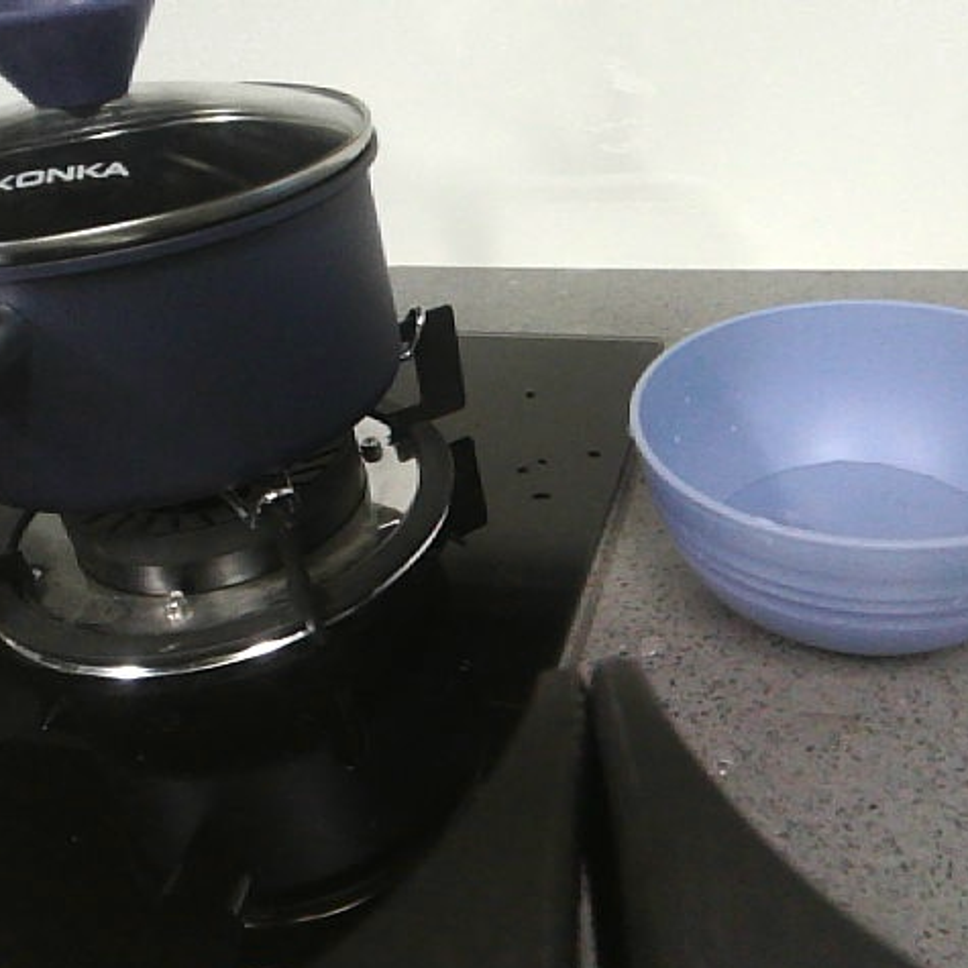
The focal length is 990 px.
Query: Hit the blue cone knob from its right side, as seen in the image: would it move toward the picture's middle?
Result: no
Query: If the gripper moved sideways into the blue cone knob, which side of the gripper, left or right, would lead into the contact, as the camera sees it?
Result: left
